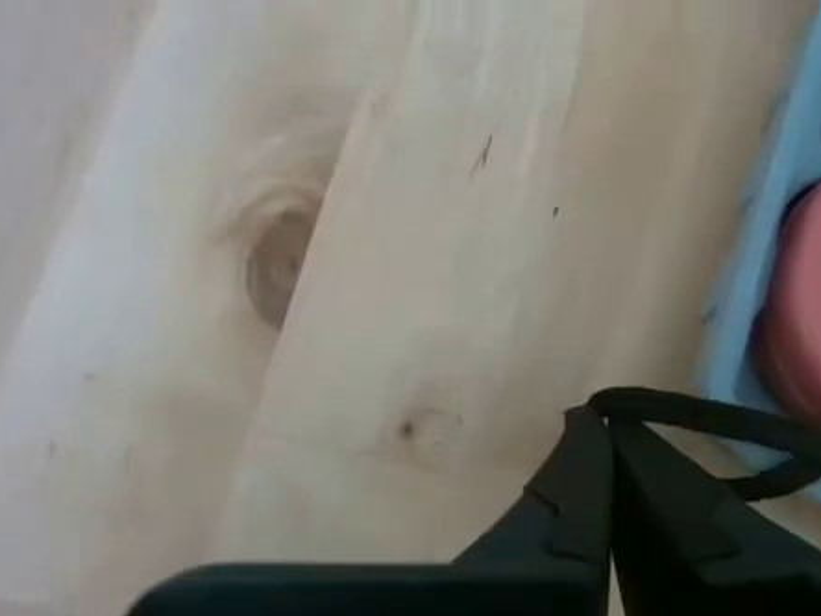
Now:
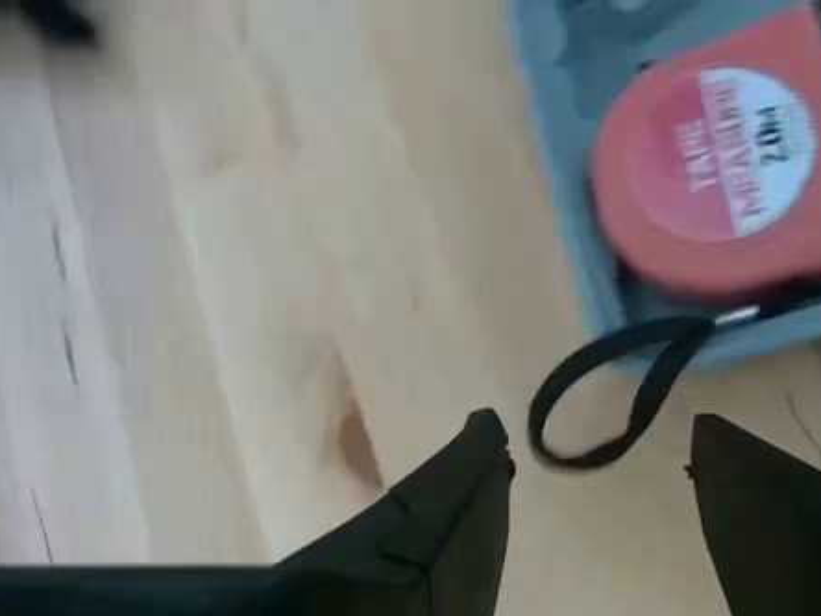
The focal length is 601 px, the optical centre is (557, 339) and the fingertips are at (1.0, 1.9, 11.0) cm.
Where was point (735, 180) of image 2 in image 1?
out of view
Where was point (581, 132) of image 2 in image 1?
[816, 155]
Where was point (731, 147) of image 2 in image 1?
out of view
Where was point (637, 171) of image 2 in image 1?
out of view
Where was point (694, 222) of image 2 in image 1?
out of view
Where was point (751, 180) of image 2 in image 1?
out of view
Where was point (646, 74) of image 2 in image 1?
out of view
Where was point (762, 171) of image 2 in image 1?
out of view
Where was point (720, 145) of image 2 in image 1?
out of view
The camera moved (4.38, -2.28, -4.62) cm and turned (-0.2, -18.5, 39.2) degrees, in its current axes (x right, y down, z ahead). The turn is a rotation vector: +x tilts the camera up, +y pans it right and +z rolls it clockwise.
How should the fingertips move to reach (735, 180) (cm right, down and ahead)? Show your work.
In image 1: out of view, so can't triangulate
Depth by eye ~ 12.9 cm
Right of the camera = (x - centre x) * depth / focal length = (735 - 557) * 12.9 / 601 = 3.8 cm
Down from the camera = (y - centre y) * depth / focal length = (180 - 339) * 12.9 / 601 = -3.4 cm
From the fingertips = (right, down, depth) - fingertips = (3.8, -3.4, 12.9) - (1.0, 1.9, 11.0) = (2.8, -5.3, 1.9) cm
Would the fingertips close on that exact spot? no
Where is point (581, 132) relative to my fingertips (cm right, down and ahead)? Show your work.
In image 1: (816, 155)
Lens distortion: small
Corrected for the turn = (816, 155) rotated by (0.2, 18.5, -39.2) degrees = (849, -92)
Shift in x = 849 - 581 = 268 px
Pixels from centre = 849 - 557 = 292 px
Depth = (focal length * move right - pixels from centre * move ahead) / shift = (601 * 4.38 - 292 * (-4.62)) / 268 = (2632.38 - (-1349.04)) / 268 = 3981.42 / 268 = 14.9 cm
Right of the camera = (x - centre x) * depth / focal length = (581 - 557) * 14.9 / 601 = 0.6 cm
Down from the camera = (y - centre y) * depth / focal length = (132 - 339) * 14.9 / 601 = -5.1 cm
From the fingertips = (right, down, depth) - fingertips = (0.6, -5.1, 14.9) - (1.0, 1.9, 11.0) = (-0.4, -7.0, 3.9) cm
Would the fingertips close on that exact spot? no
